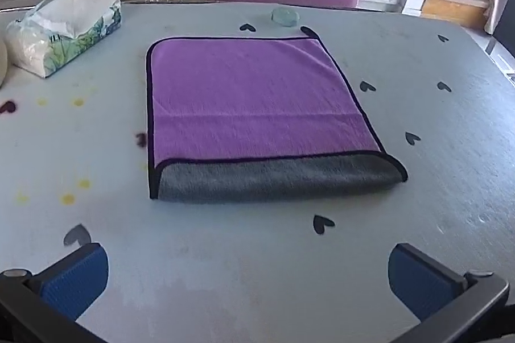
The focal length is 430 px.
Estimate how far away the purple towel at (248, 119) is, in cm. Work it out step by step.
Actual size ≈ 29.2 cm
Opposite edges: (149, 120), (365, 118)
Apparent size = sqrt((365 - 149)^2 + (120 - 118)^2) = 216 px
Depth = focal length * actual size / apparent size = 430 * 29.2 / 216 = 58.1 cm
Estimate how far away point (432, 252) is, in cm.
43.7
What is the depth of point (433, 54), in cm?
75.4
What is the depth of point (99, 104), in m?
0.527
